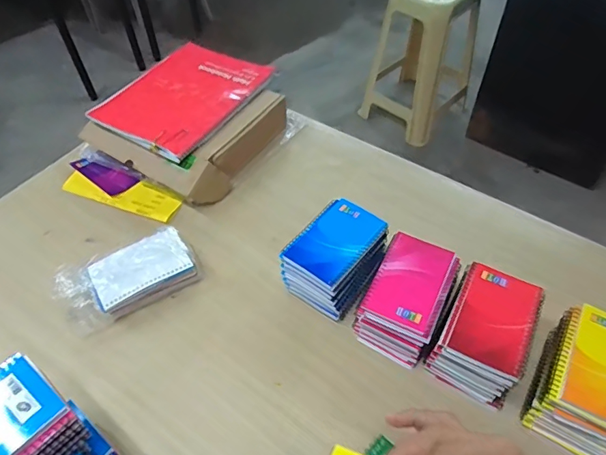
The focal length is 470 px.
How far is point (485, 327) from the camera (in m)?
0.532
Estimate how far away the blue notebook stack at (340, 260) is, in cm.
64.9
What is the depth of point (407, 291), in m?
0.571
